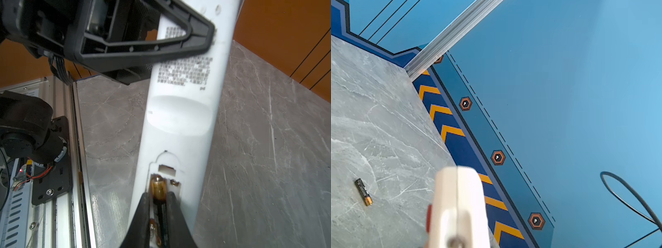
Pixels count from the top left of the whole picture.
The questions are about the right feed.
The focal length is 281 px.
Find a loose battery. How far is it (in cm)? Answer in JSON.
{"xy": [363, 192], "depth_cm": 45.3}
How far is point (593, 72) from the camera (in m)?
0.784
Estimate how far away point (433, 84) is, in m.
1.000
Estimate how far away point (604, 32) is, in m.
0.785
